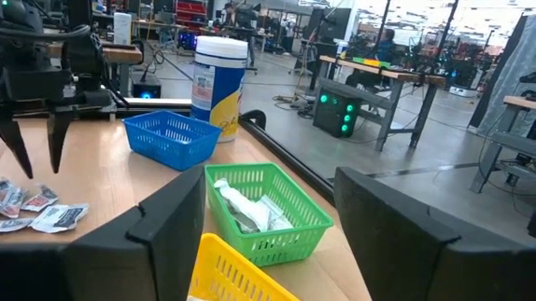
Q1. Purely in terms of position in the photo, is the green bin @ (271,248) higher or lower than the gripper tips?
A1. lower

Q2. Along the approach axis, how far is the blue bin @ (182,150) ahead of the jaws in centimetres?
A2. 37.2 cm

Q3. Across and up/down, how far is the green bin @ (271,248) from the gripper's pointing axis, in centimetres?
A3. 2.6 cm right, 18.2 cm down

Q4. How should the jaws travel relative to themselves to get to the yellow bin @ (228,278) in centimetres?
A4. 2.0 cm left, 15.9 cm down, 11.1 cm forward

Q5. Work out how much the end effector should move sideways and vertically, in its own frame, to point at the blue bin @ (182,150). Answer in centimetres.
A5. 10.5 cm left, 14.9 cm down

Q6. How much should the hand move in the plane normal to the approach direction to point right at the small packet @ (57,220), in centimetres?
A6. 22.8 cm left, 16.9 cm down

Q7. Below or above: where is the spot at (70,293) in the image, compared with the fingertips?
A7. below

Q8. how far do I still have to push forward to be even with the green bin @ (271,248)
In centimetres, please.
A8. 17.5 cm

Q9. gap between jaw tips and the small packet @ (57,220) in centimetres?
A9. 35.1 cm

